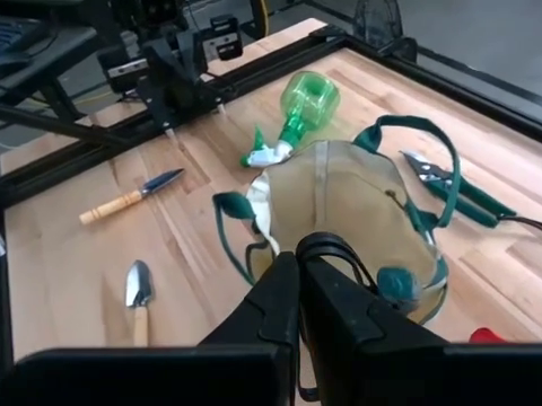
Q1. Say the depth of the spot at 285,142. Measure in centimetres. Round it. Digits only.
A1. 57

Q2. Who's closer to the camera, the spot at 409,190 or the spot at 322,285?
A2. spot at 322,285

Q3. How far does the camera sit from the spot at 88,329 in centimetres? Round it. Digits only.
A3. 44

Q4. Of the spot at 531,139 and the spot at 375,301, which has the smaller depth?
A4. spot at 375,301

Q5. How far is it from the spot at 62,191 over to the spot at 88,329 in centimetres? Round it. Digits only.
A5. 29

